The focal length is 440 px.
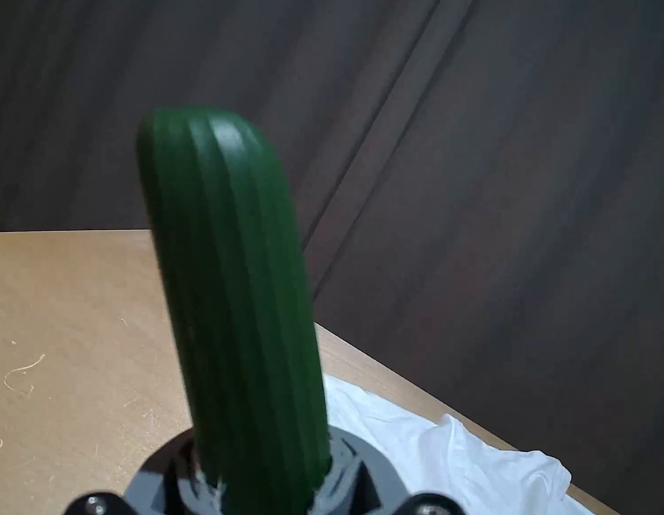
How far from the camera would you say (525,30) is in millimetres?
985

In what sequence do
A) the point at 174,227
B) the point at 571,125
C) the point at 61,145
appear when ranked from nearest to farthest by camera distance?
the point at 174,227 → the point at 571,125 → the point at 61,145

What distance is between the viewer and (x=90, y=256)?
0.356 m

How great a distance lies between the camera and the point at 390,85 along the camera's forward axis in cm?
103.5

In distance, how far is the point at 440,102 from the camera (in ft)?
3.369

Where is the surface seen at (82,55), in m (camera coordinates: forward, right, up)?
(1.157, -0.710, 0.600)

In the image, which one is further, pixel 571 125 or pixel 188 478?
pixel 571 125

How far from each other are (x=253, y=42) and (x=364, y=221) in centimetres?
52.8

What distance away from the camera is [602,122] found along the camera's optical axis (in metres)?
0.973

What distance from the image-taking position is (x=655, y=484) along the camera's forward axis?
97.7cm

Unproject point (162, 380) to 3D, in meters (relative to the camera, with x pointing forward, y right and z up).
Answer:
(0.252, -0.104, -0.075)

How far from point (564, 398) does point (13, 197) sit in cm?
168.3

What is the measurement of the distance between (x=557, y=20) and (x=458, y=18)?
22.5cm

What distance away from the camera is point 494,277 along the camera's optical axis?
1.036 metres

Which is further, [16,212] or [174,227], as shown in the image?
[16,212]

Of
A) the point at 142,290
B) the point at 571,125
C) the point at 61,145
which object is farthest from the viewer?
the point at 61,145

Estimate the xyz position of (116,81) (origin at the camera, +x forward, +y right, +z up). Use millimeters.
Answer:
(1145, -592, 503)

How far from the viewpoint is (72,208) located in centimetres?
120.3

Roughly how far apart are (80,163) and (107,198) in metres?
0.142

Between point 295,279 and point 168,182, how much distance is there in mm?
31

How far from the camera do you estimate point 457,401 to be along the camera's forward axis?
1069 millimetres

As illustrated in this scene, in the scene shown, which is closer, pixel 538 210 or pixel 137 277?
pixel 137 277

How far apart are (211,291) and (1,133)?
1.604 metres
